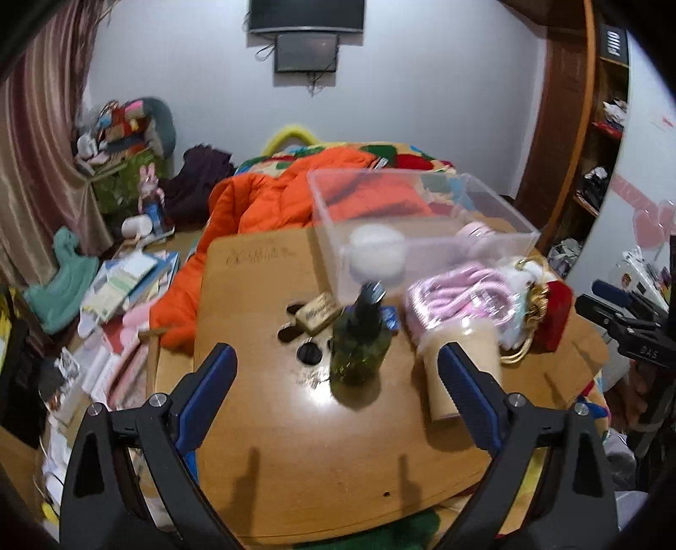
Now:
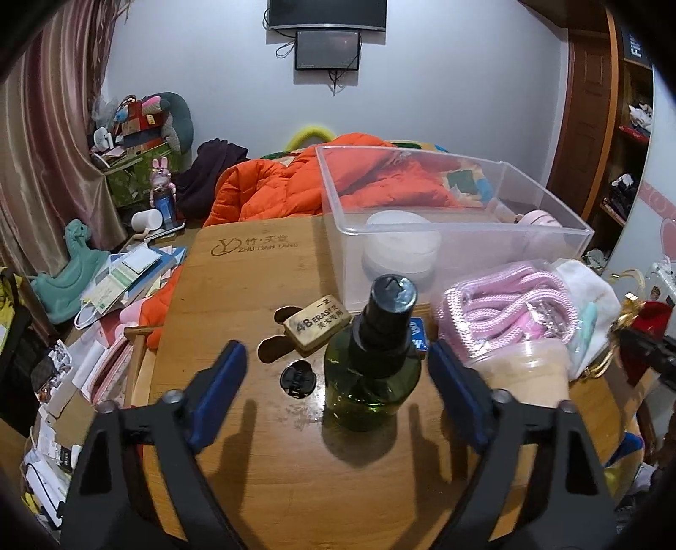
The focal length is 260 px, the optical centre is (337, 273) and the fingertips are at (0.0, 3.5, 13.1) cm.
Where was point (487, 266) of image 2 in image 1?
[444, 266]
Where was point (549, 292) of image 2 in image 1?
[491, 284]
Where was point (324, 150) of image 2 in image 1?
[313, 174]
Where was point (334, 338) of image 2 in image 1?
[334, 323]
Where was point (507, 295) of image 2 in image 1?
[457, 287]
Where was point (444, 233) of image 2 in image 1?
[409, 245]
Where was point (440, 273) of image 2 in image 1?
[407, 273]
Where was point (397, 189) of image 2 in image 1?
[374, 200]
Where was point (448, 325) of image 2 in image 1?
[411, 311]
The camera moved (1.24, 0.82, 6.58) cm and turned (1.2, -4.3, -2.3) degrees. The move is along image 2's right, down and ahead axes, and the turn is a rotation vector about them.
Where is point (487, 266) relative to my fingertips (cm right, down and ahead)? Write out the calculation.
Same point in image 1: (444, 266)
Lens distortion: too large to triangulate
Estimated depth ≈ 17.0 cm
Right of the camera ≈ 11.1 cm
Down from the camera ≈ -0.5 cm
Offset = (right, down, depth) − fingertips = (11.1, -0.5, 17.0) − (0.0, 3.5, 13.1) = (11.1, -4.0, 3.9) cm
Would the fingertips close on that exact spot? no
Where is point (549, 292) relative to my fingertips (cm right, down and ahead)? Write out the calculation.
Same point in image 1: (491, 284)
Lens distortion: too large to triangulate
Estimated depth ≈ 14.2 cm
Right of the camera ≈ 15.3 cm
Down from the camera ≈ 1.4 cm
Offset = (right, down, depth) − fingertips = (15.3, 1.4, 14.2) − (0.0, 3.5, 13.1) = (15.3, -2.1, 1.1) cm
Would the fingertips close on that exact spot? no
